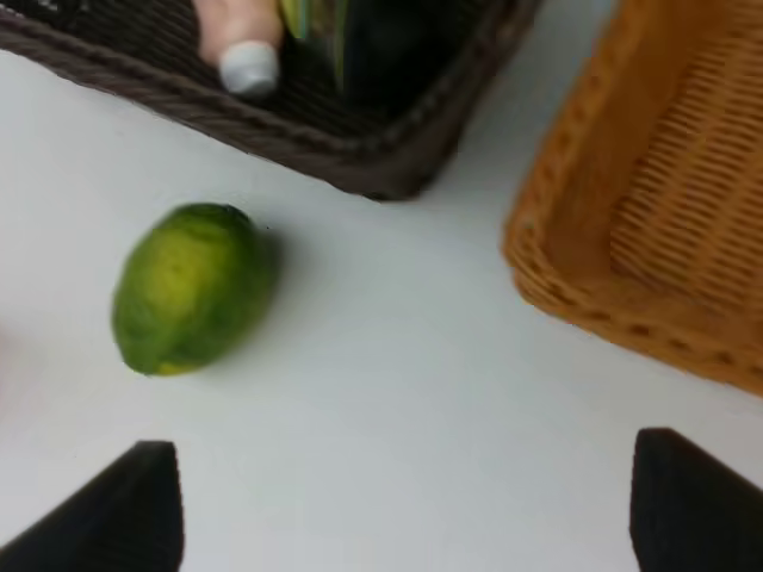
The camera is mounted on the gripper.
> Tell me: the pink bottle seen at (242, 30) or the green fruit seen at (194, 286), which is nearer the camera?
The green fruit
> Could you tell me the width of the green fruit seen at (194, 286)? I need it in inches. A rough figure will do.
3 inches
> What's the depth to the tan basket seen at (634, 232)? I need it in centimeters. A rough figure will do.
32 centimeters
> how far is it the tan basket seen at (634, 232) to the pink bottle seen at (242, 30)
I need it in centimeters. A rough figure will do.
21 centimeters
